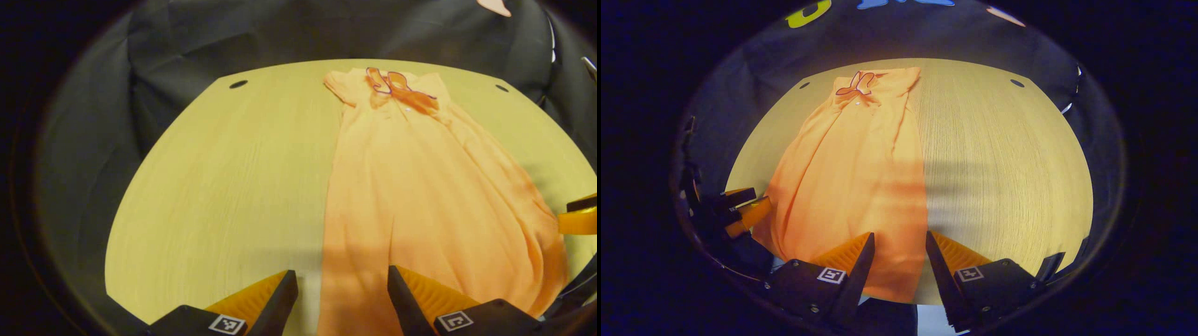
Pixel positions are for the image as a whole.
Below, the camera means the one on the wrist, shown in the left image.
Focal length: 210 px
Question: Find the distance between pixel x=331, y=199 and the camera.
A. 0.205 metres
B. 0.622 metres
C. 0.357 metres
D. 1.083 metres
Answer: A

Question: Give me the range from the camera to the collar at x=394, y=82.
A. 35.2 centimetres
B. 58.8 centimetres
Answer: A

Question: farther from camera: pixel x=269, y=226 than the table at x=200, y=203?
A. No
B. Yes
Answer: A

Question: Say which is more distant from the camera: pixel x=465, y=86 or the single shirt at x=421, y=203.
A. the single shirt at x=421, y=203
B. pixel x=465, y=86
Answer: B

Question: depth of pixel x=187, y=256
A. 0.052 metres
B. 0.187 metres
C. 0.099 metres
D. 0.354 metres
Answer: B

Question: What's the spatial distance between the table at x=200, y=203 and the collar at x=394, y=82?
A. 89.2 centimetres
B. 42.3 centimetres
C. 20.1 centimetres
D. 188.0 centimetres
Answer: B

